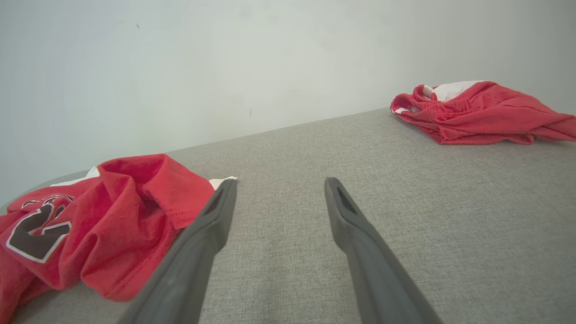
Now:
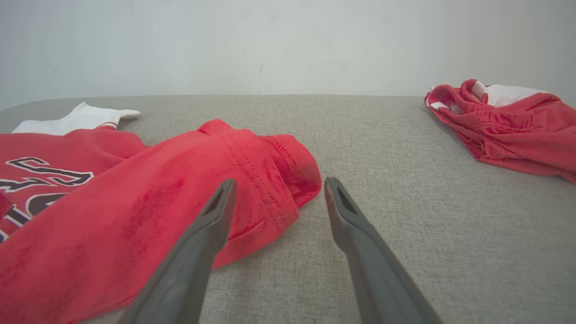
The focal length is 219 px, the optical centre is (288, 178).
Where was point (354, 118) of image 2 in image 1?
[337, 134]
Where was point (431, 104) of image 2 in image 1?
[395, 111]
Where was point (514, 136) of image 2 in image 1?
[459, 119]
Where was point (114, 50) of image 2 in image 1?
[122, 122]
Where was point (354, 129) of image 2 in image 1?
[339, 142]
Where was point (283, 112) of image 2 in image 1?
[278, 142]
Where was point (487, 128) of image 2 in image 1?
[437, 118]
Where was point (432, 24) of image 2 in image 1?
[383, 49]
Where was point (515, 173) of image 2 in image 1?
[472, 146]
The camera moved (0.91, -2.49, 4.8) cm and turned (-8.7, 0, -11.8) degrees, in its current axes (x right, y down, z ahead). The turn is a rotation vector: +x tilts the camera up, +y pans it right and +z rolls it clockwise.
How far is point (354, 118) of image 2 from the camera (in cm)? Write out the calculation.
Same point in image 1: (337, 134)
Lens distortion: small
Without the rotation = (337, 134) rotated by (8.7, 0, 11.8) degrees = (351, 110)
Disparity in y = 110 − 118 = -8 px, too small to triangulate
Depth by eye ≈ 27.6 cm
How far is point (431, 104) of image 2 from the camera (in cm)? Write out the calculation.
Same point in image 1: (395, 111)
Lens distortion: small
Without the rotation = (395, 111) rotated by (8.7, 0, 11.8) degrees = (416, 98)
Disparity in x = 416 − 431 = -15 px
Pixels from centre = 416 − 288 = 128 px
Depth = (focal length × move right − pixels from centre × move ahead) / disparity = (219 × 0.91 − 128 × 4.8) / (-15) = (199.29 − 614.4) / (-15) = -415.11 / (-15) = 27.7 cm
